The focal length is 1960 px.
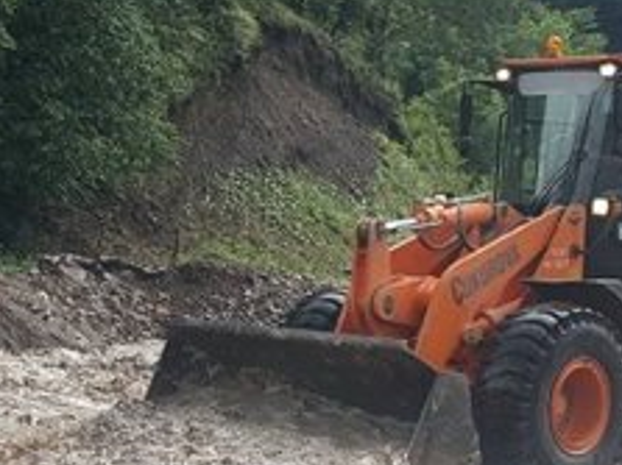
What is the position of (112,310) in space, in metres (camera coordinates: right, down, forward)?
(-2.30, 0.91, 22.73)

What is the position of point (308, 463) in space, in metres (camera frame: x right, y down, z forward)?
(-0.02, 1.40, 11.82)

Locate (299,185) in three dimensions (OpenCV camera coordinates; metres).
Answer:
(-0.19, -0.79, 32.80)

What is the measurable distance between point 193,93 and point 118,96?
5.99m

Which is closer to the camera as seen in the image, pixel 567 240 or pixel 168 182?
pixel 567 240

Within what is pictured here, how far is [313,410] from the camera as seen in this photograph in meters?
12.4

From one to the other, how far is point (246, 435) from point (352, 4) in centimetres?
3085

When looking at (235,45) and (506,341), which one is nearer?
(506,341)

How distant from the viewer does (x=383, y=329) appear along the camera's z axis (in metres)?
13.1

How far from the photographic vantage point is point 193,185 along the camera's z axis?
31.0 meters

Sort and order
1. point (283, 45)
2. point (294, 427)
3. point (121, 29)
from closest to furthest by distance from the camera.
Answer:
point (294, 427) < point (121, 29) < point (283, 45)

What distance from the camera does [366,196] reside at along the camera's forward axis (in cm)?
3433

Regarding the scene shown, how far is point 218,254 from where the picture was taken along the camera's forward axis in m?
29.0

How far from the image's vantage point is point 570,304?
44.0 feet

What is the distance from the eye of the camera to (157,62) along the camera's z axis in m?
26.4

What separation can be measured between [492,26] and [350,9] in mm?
4133

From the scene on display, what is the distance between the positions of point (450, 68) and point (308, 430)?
31705 mm

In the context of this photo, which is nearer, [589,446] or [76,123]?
[589,446]

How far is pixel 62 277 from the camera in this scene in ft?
74.5

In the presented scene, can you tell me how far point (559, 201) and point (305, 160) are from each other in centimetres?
2036

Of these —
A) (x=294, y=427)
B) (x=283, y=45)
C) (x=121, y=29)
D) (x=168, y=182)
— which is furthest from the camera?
(x=283, y=45)

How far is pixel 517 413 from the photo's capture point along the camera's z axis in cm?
1228

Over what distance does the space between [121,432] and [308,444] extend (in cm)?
119
